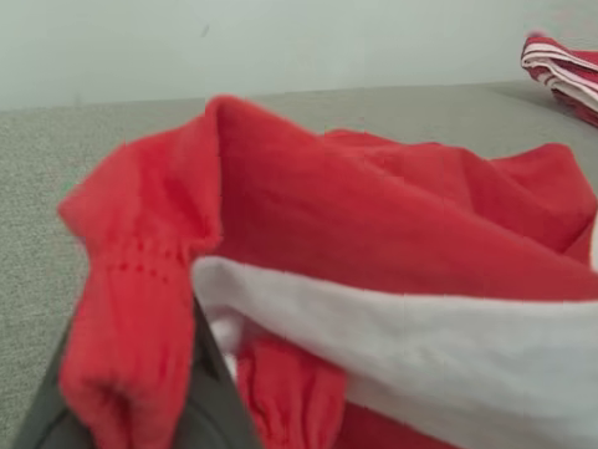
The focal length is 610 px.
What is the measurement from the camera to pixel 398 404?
112mm

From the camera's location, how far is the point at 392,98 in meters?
0.494

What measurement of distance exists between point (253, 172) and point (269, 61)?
51.3 centimetres

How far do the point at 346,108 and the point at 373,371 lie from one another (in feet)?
1.209

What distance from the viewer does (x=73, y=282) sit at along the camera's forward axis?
212 mm

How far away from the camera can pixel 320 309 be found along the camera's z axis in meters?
0.100

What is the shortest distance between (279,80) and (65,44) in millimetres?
219

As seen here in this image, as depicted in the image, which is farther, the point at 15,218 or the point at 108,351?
the point at 15,218

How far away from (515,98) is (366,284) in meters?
0.476

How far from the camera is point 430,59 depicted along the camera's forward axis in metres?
0.693

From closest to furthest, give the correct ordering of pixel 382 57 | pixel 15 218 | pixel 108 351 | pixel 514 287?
pixel 108 351
pixel 514 287
pixel 15 218
pixel 382 57

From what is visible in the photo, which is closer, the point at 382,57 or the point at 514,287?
the point at 514,287

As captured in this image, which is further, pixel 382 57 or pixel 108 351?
pixel 382 57

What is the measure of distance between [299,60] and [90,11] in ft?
0.713

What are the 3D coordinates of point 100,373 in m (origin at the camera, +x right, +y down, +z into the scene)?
(-0.022, 0.017, 0.065)

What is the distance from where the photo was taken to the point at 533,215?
0.204 meters

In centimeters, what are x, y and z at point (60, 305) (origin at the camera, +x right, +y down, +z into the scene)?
(-8.3, 2.9, 20.0)

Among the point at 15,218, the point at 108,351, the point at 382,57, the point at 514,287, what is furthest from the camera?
the point at 382,57

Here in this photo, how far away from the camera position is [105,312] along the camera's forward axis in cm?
7.0

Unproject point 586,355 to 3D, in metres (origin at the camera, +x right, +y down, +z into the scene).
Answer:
(0.043, 0.020, 0.108)

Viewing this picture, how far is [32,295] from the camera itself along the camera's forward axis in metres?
0.200

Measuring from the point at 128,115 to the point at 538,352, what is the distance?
0.302 m

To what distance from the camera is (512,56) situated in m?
0.759
